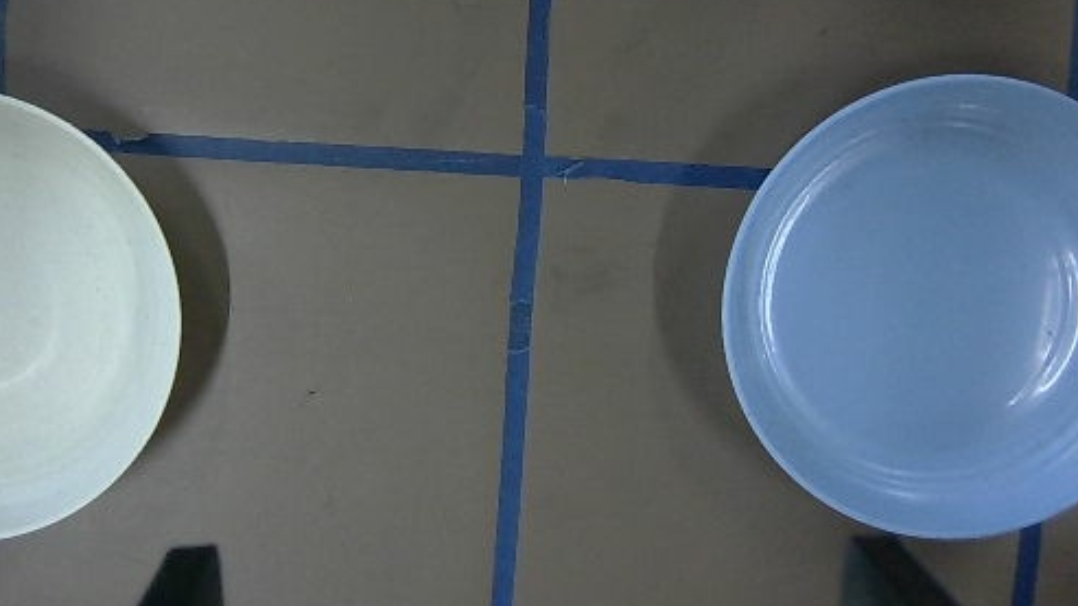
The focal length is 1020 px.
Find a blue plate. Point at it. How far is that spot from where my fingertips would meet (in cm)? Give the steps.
Where the fingertips would meet: at (525, 563), depth ≈ 16.0 cm
Blue plate: at (934, 338), depth ≈ 45.5 cm
Ahead = object depth − fingertip depth = 45.5 − 16.0 = 29.5 cm
Right of the fingertips ≈ 20.5 cm
Down from the fingertips ≈ 0.5 cm
Distance = √(ahead² + right² + down²) = √(29.5² + 20.5² + 0.5²) = 35.9 cm
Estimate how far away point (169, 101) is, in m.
0.46
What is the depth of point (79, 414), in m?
0.47
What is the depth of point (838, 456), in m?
0.45
